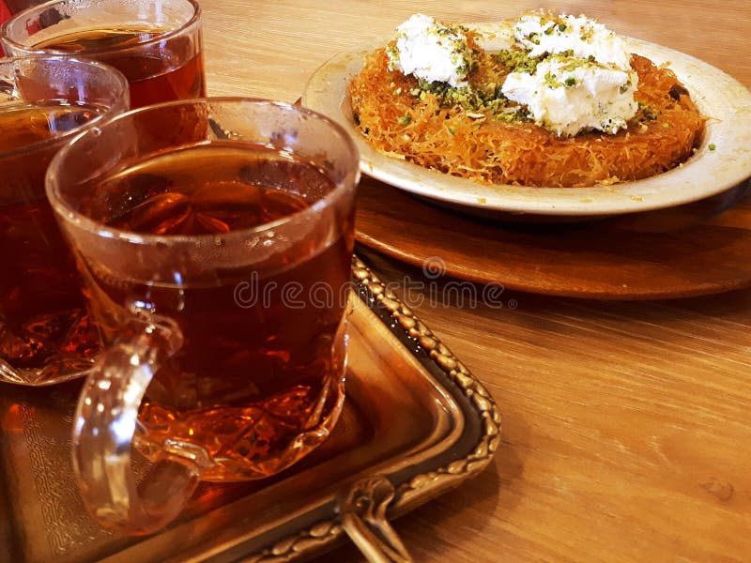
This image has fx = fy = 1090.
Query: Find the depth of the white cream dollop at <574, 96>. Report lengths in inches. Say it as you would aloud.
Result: seventeen inches
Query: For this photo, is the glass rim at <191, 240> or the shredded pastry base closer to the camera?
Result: the glass rim
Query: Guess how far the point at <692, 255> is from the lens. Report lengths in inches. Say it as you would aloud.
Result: fourteen inches
